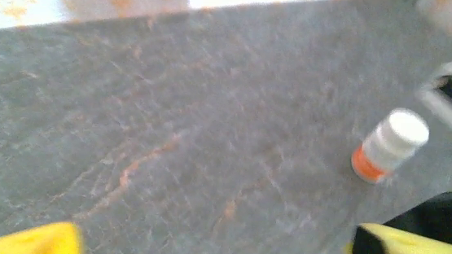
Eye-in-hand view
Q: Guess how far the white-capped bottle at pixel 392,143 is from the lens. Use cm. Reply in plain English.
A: The estimated depth of the white-capped bottle at pixel 392,143 from the camera is 32.6 cm.
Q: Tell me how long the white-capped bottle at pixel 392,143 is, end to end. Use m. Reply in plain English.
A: At full length, the white-capped bottle at pixel 392,143 measures close to 0.093 m.
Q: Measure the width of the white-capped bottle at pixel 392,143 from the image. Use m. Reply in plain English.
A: The breadth of the white-capped bottle at pixel 392,143 is about 0.046 m.
